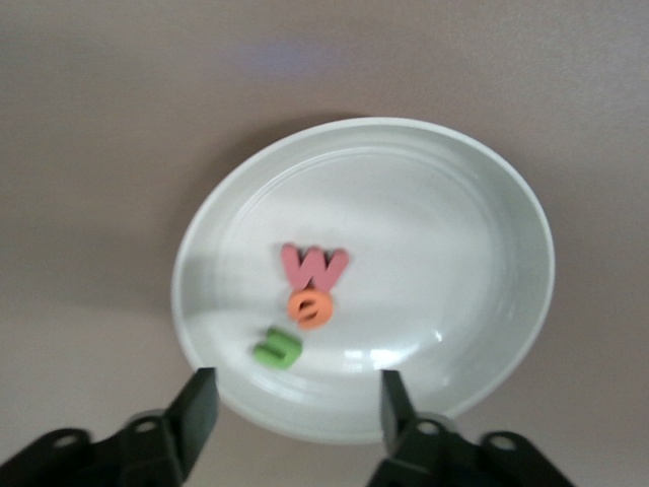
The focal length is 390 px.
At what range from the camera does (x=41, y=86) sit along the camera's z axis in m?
0.17

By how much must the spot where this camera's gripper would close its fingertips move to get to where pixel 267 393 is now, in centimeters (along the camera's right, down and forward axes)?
(-2.7, 3.3, 8.2)

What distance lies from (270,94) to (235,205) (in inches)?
2.14

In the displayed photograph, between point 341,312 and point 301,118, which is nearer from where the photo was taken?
point 301,118

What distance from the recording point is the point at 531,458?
0.10 metres

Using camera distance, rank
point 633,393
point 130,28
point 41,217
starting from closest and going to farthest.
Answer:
point 130,28 → point 41,217 → point 633,393

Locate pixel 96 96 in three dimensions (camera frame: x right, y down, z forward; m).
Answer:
(-0.105, -0.068, 0.178)

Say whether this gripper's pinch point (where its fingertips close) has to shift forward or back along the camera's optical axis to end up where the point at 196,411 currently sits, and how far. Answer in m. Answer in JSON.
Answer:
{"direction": "back", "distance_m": 0.033}

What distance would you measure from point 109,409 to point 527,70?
32.0 cm

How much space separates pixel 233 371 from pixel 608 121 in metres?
0.25

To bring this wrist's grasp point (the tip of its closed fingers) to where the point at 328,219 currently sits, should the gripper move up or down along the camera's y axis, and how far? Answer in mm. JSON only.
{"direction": "up", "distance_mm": 73}

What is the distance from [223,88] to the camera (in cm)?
18.0

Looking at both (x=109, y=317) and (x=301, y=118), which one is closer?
(x=301, y=118)

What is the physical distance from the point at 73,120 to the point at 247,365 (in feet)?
0.53

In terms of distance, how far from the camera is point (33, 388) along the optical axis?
0.822 ft

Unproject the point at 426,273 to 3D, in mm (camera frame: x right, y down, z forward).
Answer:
(57, 16, 225)

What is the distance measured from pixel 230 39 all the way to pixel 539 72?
144mm

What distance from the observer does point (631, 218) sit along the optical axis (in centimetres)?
22.2

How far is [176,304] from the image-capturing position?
19.7cm

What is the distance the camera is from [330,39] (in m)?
0.17

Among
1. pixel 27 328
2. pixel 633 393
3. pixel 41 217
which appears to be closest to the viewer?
pixel 41 217

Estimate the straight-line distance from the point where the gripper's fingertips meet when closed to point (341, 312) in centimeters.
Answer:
7.6

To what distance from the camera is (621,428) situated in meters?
0.30

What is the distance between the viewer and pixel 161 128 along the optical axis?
0.609 ft

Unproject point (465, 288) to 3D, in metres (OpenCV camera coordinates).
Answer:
(0.081, 0.026, 0.229)

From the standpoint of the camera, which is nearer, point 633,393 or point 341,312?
point 341,312
